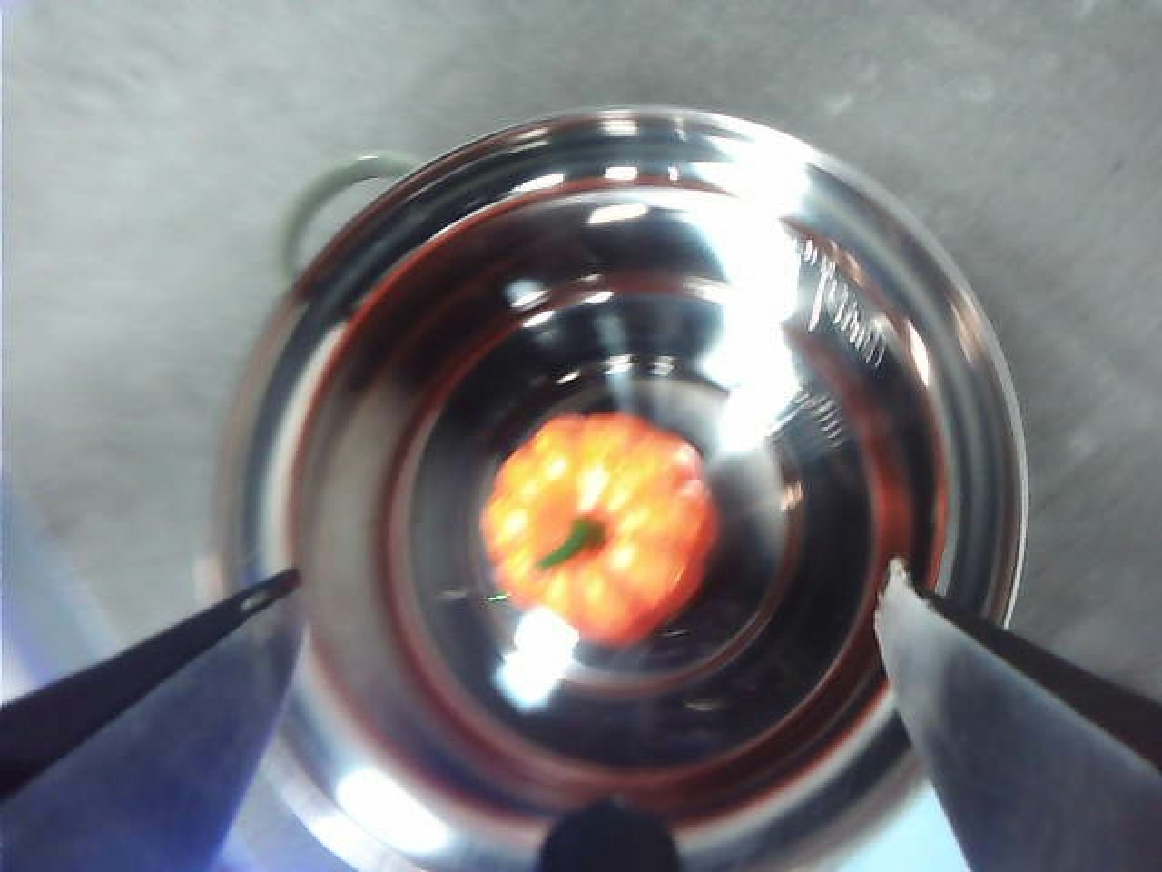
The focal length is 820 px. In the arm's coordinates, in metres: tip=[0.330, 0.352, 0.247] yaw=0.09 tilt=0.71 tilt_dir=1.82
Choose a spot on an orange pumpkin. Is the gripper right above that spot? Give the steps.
Orange pumpkin: pixel (600, 525)
Spot straight below the gripper: (655, 662)
Offset right in the image ≈ -0.015 m
Offset up in the image ≈ 0.038 m
Image right, in the arm's axes = (cos(yaw), sin(yaw)) = (cos(0.09), sin(0.09)) = (0.996, 0.090)
Image up, in the arm's axes = (-sin(yaw), cos(yaw)) = (-0.090, 0.996)
Move = offset right * image right + offset up * image up = -0.015 * (0.996, 0.090) + 0.038 * (-0.090, 0.996) = (-0.018, 0.036) m
Goal = tip + move = (0.330, 0.352) + (-0.018, 0.036) = (0.312, 0.388) m
Length of the move = sqrt((-0.018)^2 + 0.036^2) = 0.040 m
Lined up (within 0.02 m)? 0.040 >= 0.02, so no
